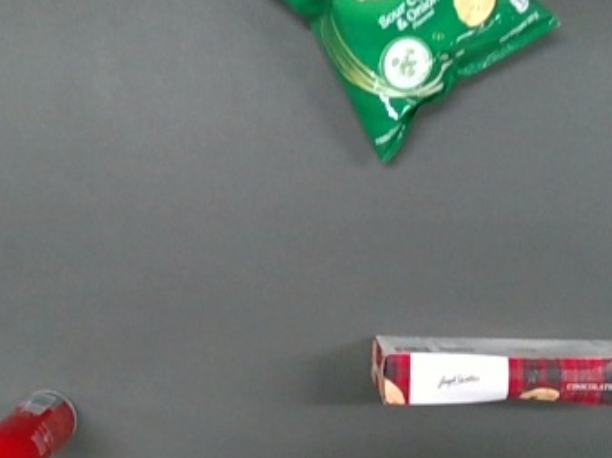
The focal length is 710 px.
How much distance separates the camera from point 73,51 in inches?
23.01

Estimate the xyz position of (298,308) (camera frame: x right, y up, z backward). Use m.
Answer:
(-0.006, -0.068, -0.599)

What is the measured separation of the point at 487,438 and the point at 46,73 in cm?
48.5

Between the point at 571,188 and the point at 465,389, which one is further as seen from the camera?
the point at 571,188

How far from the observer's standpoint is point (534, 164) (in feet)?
1.950

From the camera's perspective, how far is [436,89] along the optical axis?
0.548 m

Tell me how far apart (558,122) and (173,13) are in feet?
1.066

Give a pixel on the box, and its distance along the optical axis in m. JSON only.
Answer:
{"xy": [531, 373], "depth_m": 0.514}

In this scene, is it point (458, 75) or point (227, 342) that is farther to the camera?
point (227, 342)

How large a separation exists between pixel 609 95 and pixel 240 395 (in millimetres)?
396

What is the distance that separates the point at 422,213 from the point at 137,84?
0.843ft

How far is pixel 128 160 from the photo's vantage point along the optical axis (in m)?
0.590

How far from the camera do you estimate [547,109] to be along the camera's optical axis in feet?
1.941

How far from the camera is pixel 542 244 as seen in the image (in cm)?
59.8

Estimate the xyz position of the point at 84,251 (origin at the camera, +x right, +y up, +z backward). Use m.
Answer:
(-0.187, -0.020, -0.594)

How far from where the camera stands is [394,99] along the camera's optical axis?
0.538 m

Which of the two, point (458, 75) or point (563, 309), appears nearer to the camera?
point (458, 75)

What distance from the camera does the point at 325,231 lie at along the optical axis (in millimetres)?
595
